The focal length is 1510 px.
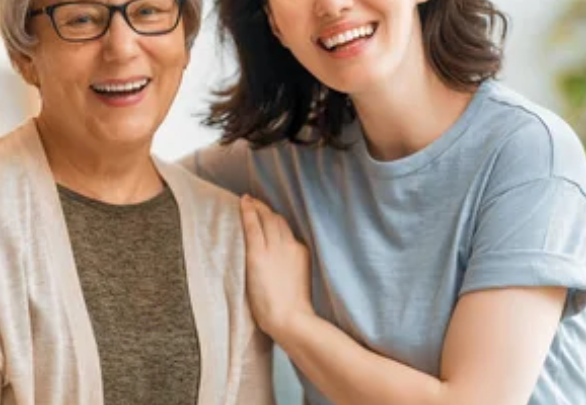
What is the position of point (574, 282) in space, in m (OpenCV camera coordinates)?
(0.34, 0.10, 1.83)

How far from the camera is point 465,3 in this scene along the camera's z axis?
2031mm

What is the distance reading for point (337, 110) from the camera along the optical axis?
2097 millimetres

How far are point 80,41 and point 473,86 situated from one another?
0.53 metres

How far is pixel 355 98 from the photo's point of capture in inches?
77.9

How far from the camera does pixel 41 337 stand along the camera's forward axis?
1740mm

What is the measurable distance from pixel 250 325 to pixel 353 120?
1.14 ft

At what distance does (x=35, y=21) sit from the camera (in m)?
1.81

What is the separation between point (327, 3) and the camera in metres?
1.88

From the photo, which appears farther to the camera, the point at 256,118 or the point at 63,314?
the point at 256,118

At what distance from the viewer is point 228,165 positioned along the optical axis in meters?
2.16

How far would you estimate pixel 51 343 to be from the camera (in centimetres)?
174

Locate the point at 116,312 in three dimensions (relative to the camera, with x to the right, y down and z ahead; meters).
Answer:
(-0.21, 0.13, 1.81)

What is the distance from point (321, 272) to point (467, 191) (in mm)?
221

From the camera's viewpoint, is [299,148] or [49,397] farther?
[299,148]

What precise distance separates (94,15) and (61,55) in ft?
0.21

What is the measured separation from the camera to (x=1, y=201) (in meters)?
1.76

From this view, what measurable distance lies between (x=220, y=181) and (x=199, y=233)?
25 cm

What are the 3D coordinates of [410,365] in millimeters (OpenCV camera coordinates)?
(147, 205, 1910)

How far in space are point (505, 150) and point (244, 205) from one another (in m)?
0.35

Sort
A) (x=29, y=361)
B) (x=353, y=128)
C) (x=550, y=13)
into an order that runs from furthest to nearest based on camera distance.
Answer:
(x=550, y=13) > (x=353, y=128) > (x=29, y=361)

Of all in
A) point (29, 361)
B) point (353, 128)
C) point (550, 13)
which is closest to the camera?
point (29, 361)

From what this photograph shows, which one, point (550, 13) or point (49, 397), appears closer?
point (49, 397)
